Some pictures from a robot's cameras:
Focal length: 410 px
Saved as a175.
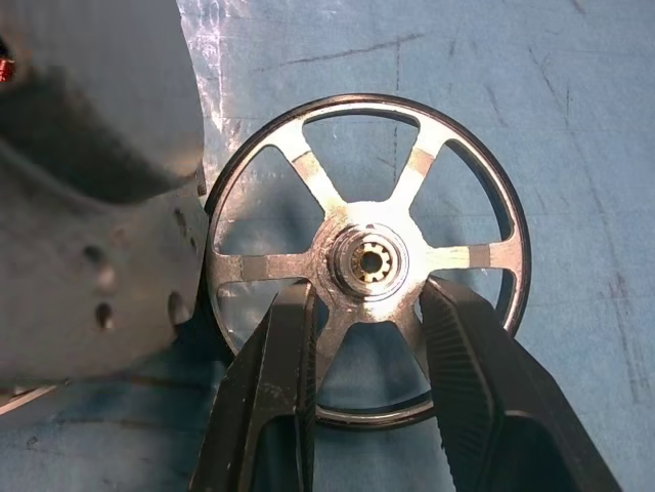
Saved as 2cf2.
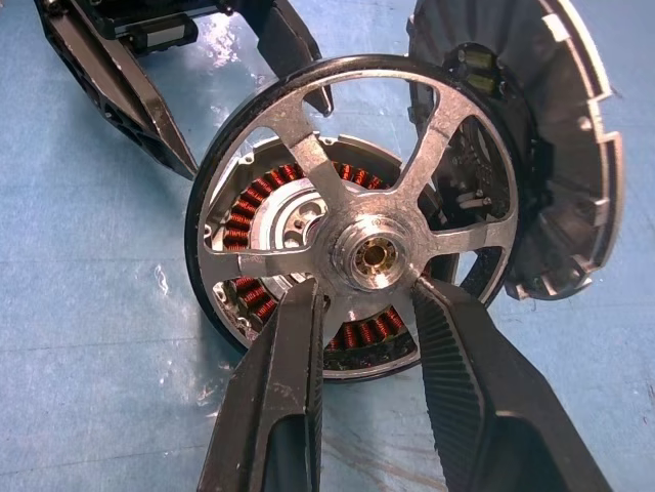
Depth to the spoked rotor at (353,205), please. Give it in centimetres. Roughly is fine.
about 9 centimetres

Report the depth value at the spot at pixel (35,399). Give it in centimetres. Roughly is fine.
about 13 centimetres

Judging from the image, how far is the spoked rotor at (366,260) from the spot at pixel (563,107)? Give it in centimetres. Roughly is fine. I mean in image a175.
about 14 centimetres

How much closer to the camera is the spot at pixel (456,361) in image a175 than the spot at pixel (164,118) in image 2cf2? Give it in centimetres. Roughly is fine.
6 centimetres

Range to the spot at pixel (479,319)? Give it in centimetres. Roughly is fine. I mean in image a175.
about 8 centimetres

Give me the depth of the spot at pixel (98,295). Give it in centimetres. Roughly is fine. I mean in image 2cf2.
about 15 centimetres

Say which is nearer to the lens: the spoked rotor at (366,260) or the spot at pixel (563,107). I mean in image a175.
the spoked rotor at (366,260)

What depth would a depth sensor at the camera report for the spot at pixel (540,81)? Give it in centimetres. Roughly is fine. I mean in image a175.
about 18 centimetres

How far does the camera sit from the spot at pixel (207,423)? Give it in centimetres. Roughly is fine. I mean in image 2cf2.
about 14 centimetres

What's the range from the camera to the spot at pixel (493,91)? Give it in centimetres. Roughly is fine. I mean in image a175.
about 17 centimetres

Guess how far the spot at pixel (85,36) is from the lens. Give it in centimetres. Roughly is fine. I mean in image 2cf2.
about 13 centimetres

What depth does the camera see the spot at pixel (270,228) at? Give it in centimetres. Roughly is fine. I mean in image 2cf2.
about 13 centimetres

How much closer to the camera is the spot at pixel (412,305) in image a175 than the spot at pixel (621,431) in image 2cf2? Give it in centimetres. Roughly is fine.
7 centimetres

